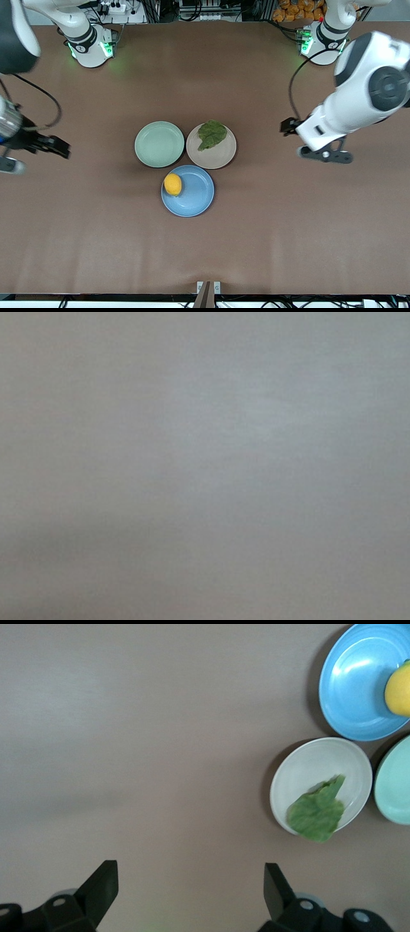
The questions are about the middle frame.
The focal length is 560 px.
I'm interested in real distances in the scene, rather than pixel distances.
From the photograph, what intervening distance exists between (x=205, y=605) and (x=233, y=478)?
117mm

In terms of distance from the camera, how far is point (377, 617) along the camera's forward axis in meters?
0.515

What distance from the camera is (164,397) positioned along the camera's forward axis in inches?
19.77

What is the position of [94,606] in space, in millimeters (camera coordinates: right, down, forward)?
(-101, 129, 494)

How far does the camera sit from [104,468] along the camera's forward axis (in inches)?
19.55

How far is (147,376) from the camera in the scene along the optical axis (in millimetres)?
501

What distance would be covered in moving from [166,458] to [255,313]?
0.476 ft

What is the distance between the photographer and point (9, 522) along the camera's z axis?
0.489m

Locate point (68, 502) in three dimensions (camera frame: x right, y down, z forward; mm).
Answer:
(-124, 33, 494)

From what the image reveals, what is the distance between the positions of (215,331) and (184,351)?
0.031 meters

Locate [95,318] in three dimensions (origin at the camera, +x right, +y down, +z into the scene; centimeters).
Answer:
(-9.7, -12.8, 49.8)

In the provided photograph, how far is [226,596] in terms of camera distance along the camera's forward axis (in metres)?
0.504

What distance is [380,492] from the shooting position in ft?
1.695

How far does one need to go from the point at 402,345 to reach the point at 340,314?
0.195 feet

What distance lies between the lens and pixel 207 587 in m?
0.503

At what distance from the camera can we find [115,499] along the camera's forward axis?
0.497 m

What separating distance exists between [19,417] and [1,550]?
0.122m

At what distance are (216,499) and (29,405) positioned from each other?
0.613ft
